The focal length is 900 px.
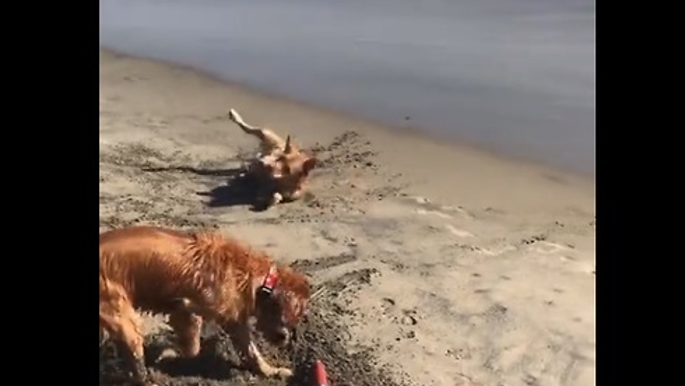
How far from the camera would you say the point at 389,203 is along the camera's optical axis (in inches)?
330

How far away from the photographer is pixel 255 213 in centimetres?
831

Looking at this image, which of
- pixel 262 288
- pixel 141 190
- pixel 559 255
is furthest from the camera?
pixel 141 190

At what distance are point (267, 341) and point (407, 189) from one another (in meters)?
3.05

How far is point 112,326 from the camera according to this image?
5.44 meters

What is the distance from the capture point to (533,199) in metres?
8.38

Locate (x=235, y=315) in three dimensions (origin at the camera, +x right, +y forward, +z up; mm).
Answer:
(-689, 5796, -788)

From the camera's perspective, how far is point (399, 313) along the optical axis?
6632 millimetres

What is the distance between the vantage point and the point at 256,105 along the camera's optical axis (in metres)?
11.2

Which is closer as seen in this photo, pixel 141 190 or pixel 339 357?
pixel 339 357

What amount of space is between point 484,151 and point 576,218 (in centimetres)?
169

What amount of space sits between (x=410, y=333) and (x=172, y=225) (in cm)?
272

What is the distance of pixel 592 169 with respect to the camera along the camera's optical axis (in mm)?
8795

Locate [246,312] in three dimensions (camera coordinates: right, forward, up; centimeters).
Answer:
(-62, 582, -77)

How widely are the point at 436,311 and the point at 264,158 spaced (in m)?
2.78

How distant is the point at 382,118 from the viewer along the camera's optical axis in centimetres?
1037

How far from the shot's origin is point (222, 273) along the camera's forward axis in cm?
567

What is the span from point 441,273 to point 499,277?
459mm

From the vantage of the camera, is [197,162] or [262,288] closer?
[262,288]

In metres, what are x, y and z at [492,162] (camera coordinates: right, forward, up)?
(1.53, 9.17, 0.31)

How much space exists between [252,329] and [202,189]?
3135 mm

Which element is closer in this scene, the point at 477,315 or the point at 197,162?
the point at 477,315

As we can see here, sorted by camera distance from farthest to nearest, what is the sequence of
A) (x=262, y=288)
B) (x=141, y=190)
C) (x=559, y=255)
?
(x=141, y=190), (x=559, y=255), (x=262, y=288)
